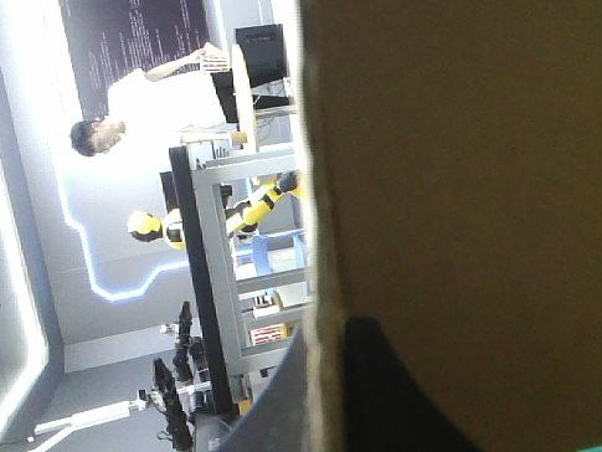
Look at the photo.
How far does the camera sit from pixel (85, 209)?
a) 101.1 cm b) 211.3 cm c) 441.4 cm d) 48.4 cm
c
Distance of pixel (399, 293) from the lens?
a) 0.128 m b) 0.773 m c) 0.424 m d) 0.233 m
a
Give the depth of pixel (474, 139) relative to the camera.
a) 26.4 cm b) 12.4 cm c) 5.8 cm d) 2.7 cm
b
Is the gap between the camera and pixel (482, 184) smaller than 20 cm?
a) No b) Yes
b
